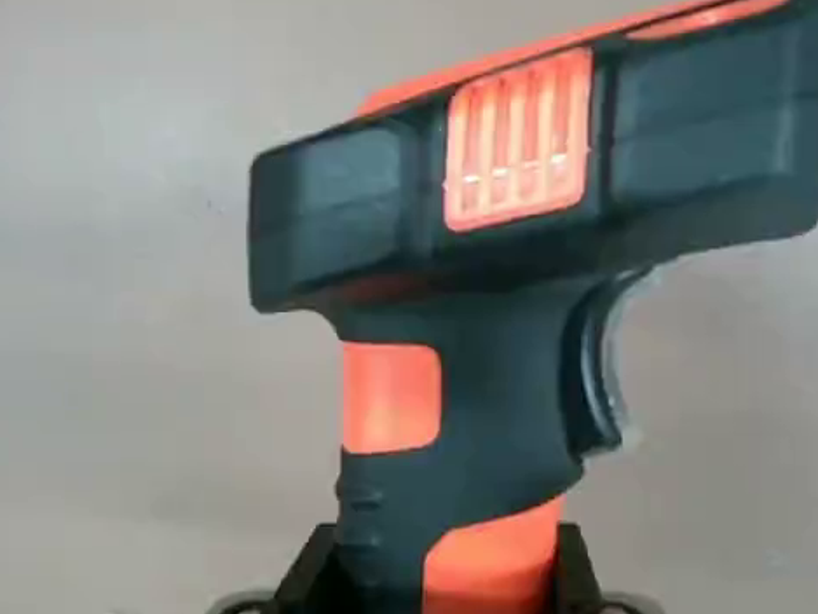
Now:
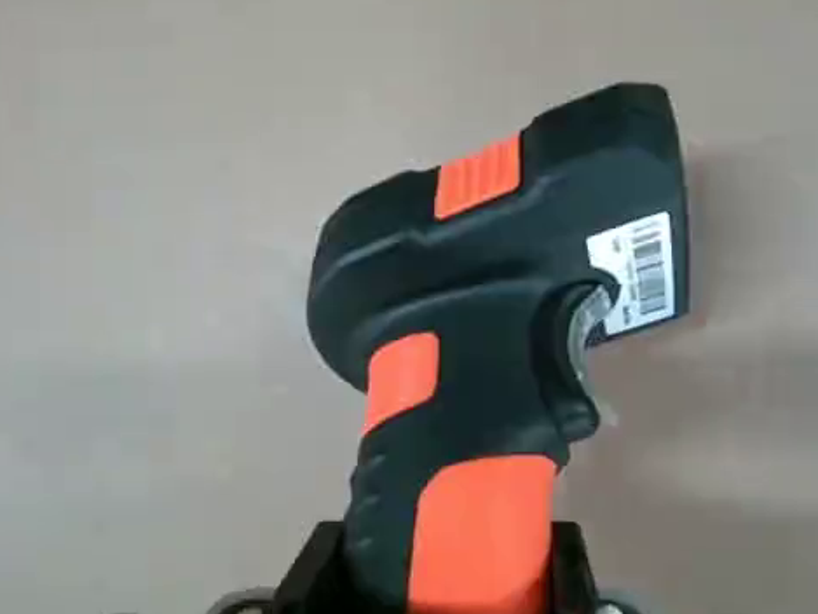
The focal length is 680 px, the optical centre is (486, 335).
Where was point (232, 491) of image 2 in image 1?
[61, 335]
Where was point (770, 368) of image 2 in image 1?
hidden
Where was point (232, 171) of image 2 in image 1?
[74, 129]
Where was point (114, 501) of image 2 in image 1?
out of view
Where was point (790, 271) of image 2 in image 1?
hidden
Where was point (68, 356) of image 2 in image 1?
out of view
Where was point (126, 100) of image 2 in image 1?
out of view
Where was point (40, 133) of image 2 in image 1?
out of view
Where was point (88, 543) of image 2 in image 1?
out of view
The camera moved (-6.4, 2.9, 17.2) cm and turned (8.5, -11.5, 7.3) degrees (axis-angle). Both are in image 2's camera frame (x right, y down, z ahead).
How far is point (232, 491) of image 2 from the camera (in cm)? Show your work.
Match in image 1: (61, 335)
Lens distortion: small
With the camera's turn undone = (61, 335) rotated by (-8.5, 11.5, -7.3) degrees = (236, 474)
Shift in y = 474 - 491 = -17 px
Pixels from centre = 474 - 335 = 139 px
Depth = (focal length * move down - pixels from centre * move ahead) / shift = (680 * 2.9 - 139 * 17.2) / (-17) = (1972 - 2390.8) / (-17) = -418.8 / (-17) = 24.6 cm
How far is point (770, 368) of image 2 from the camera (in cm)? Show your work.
Match in image 1: hidden, so can't triangulate
Estimated depth ≈ 20.9 cm
